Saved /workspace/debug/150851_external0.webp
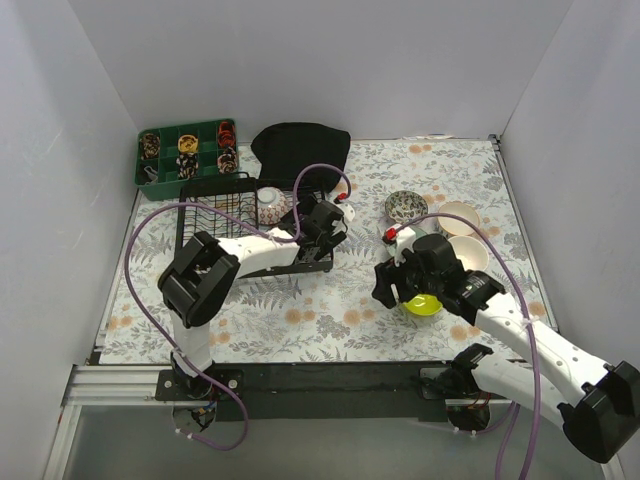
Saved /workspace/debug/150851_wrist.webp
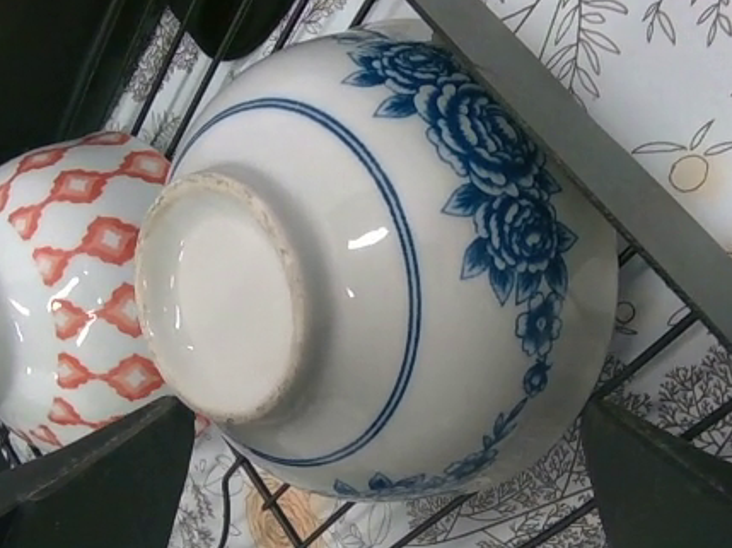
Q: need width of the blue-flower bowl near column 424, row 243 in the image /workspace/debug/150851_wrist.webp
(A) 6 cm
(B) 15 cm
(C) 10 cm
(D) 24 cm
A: C
